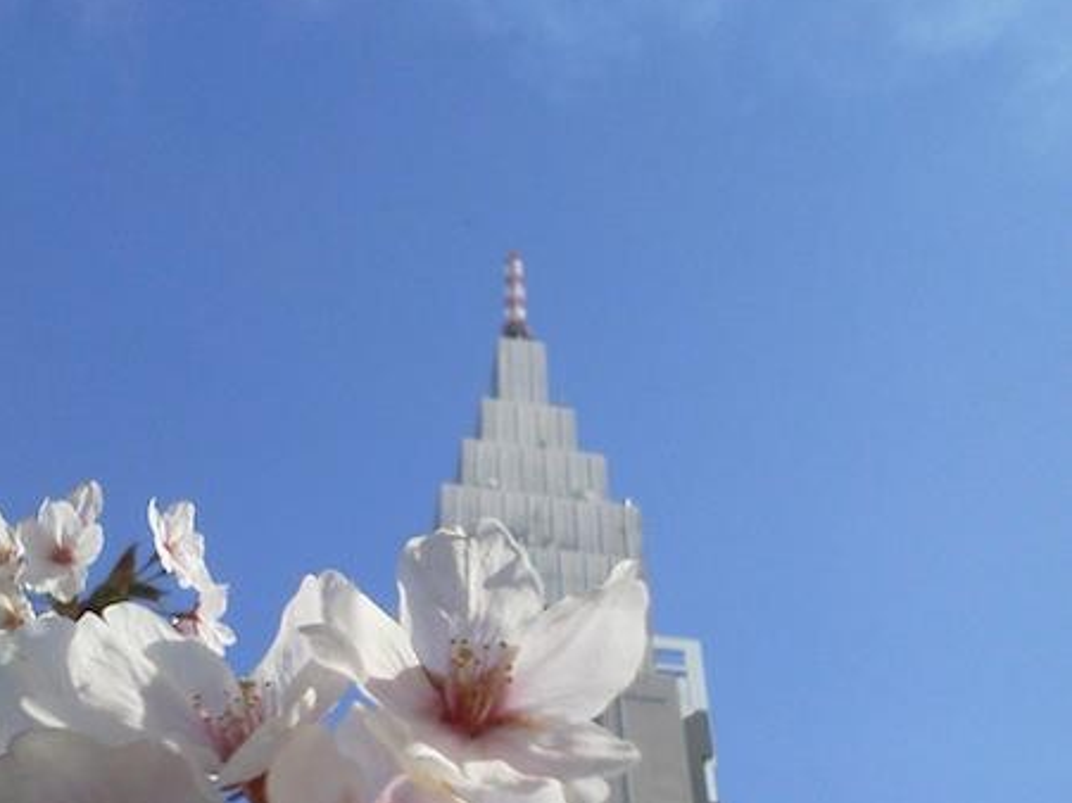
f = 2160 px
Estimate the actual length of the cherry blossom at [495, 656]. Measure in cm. about 3 centimeters
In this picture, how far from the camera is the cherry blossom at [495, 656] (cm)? about 24 centimeters
